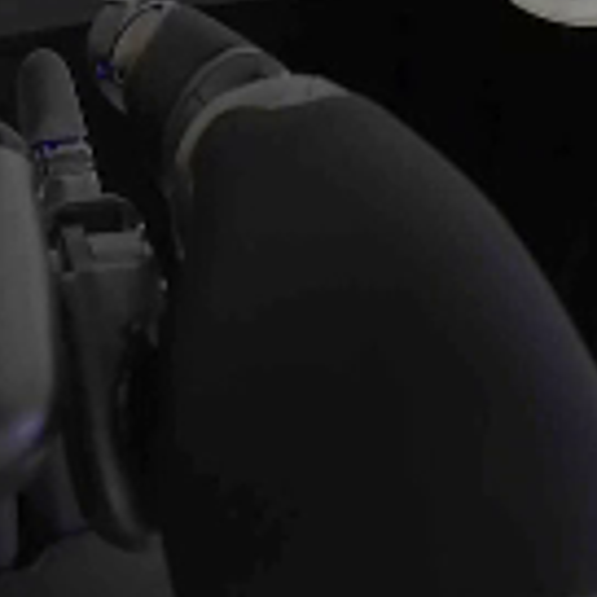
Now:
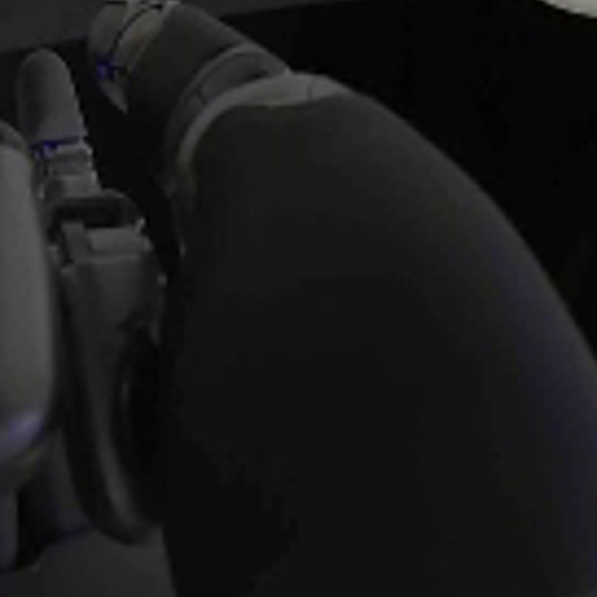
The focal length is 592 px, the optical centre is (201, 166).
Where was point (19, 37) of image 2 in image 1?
[11, 22]
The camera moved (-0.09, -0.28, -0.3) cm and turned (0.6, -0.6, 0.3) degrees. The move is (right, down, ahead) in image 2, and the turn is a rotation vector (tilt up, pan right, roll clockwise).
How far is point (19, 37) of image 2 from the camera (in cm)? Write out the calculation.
Match in image 1: (11, 22)
Lens distortion: too large to triangulate
Depth by eye ~ 38.9 cm
